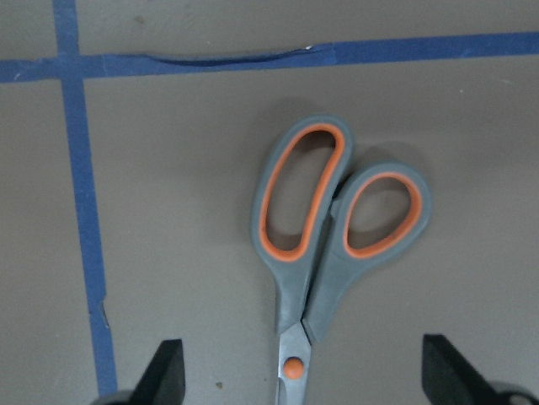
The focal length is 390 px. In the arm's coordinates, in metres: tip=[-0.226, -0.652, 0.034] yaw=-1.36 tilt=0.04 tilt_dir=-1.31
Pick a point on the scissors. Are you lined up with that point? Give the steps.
Scissors: at (301, 318)
Spot straight below the gripper: (294, 320)
Offset right in the image ≈ 0.004 m
Offset up in the image ≈ -0.001 m
Image right, in the arm's axes = (cos(yaw), sin(yaw)) = (cos(-1.36), sin(-1.36)) = (0.209, -0.978)
Image up, in the arm's axes = (-sin(yaw), cos(yaw)) = (0.978, 0.209)
Move = offset right · image right + offset up · image up = 0.004 · (0.209, -0.978) + (-0.001) · (0.978, 0.209) = (0.000, -0.004) m
Target = tip + move = (-0.226, -0.652) + (0.000, -0.004) = (-0.226, -0.656) m
Distance to move = √(0.000² + (-0.004)²) = 0.004 m
Lined up (within 0.02 m)? 0.004 < 0.02, so yes
